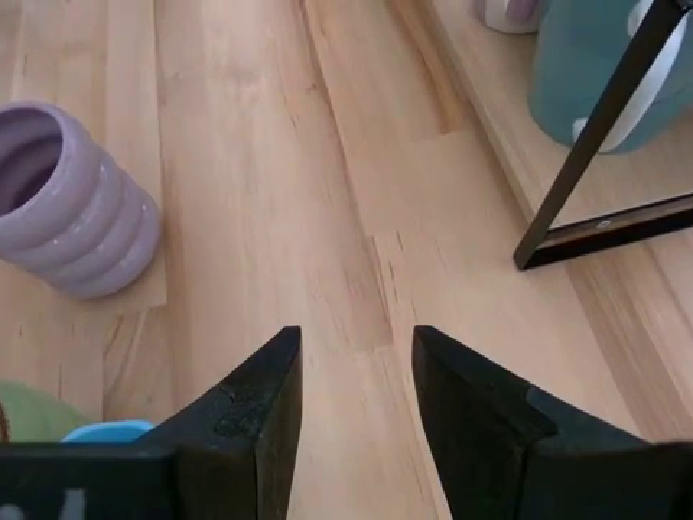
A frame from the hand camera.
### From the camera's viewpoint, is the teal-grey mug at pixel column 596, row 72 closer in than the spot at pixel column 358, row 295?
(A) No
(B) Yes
B

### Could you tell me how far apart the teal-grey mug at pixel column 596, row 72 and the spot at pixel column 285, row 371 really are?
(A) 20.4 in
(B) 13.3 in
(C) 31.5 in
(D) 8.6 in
D

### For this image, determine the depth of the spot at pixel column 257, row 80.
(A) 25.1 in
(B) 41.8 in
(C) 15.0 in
C

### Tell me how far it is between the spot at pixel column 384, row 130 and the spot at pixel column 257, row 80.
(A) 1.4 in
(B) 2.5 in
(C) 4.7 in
C

